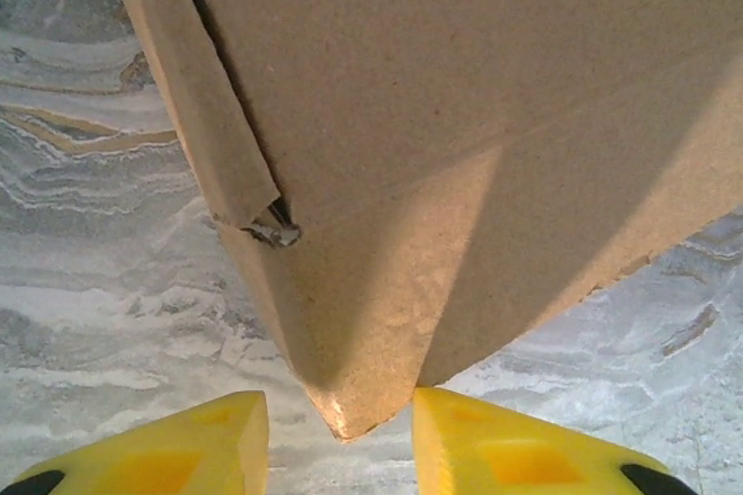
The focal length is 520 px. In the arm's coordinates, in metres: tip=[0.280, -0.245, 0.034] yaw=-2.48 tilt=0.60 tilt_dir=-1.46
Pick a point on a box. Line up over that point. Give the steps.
Box: at (450, 118)
Going straight down, the gripper lands at: (337, 418)
Gap right in the picture ≈ 0.010 m
Gap up in the picture ≈ 0.049 m
Picture right, in the arm's axes = (cos(yaw), sin(yaw)) = (cos(-2.48), sin(-2.48)) = (-0.789, -0.614)
Picture up, in the arm's axes = (-sin(yaw), cos(yaw)) = (0.614, -0.789)
Move = gap right × picture right + gap up × picture up = 0.010 × (-0.789, -0.614) + 0.049 × (0.614, -0.789) = (0.022, -0.045) m
Target = tip + move = (0.280, -0.245) + (0.022, -0.045) = (0.302, -0.290) m
Length of the move = √(0.022² + (-0.045)²) = 0.050 m
Already lined up (within 0.02 m)? 0.050 ≥ 0.02, so no
